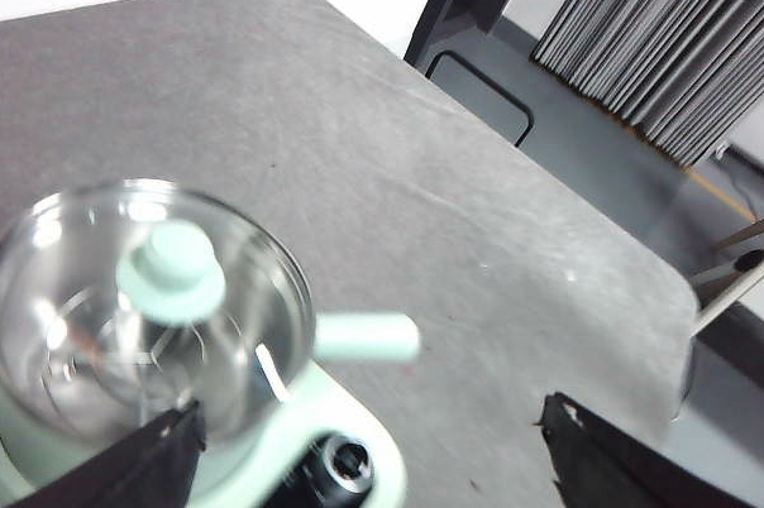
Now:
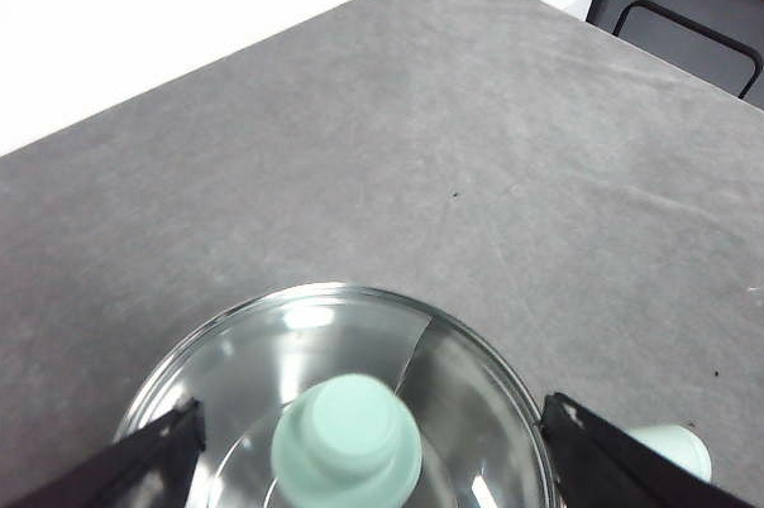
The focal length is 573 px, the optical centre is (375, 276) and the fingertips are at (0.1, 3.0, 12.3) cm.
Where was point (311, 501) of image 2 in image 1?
[147, 302]
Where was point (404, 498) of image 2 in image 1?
[210, 312]
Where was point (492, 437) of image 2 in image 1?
[279, 315]
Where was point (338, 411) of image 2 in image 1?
[172, 243]
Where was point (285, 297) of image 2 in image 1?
[133, 187]
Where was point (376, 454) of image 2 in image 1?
[195, 271]
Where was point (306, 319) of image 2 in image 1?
[145, 213]
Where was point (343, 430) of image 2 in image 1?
[175, 253]
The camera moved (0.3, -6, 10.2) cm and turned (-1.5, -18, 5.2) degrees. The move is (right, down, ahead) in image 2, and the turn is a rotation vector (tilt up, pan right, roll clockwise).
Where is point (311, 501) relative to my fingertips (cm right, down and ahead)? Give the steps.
Match in image 1: (147, 302)
Lens distortion: small
With the camera's turn undone = (147, 302) rotated by (1.5, 18, -5.2) degrees = (340, 297)
Parallax in y = 297 - 501 = -204 px
Pixels from centre = 297 - 276 = 21 px
Depth = (focal length · move down - pixels from centre · move ahead) / parallax = (573 · (-6) - 21 · 10.2) / (-204) = (-3438 - 214.2) / (-204) = -3652.2 / (-204) = 17.9 cm
Right of the camera = (x - centre x) · depth / focal length = (311 - 375) · 17.9 / 573 = -2.0 cm
Down from the camera = (y - centre y) · depth / focal length = (501 - 276) · 17.9 / 573 = 7.0 cm
Offset = (right, down, depth) - fingertips = (-2.0, 7.0, 17.9) - (0.1, 3.0, 12.3) = (-2.1, 4.0, 5.6) cm
Between the fingers? no
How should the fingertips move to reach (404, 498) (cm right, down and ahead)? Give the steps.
Match in image 1: (210, 312)
Lens distortion: small
With the camera's turn undone = (210, 312) rotated by (1.5, 18, -5.2) degrees = (397, 302)
Parallax in y = 302 - 498 = -196 px
Pixels from centre = 302 - 276 = 26 px
Depth = (focal length · move down - pixels from centre · move ahead) / parallax = (573 · (-6) - 26 · 10.2) / (-196) = (-3438 - 265.2) / (-196) = -3703.2 / (-196) = 18.9 cm
Right of the camera = (x - centre x) · depth / focal length = (404 - 375) · 18.9 / 573 = 1.0 cm
Down from the camera = (y - centre y) · depth / focal length = (498 - 276) · 18.9 / 573 = 7.3 cm
Offset = (right, down, depth) - fingertips = (1.0, 7.3, 18.9) - (0.1, 3.0, 12.3) = (0.9, 4.3, 6.6) cm
Between the fingers? no
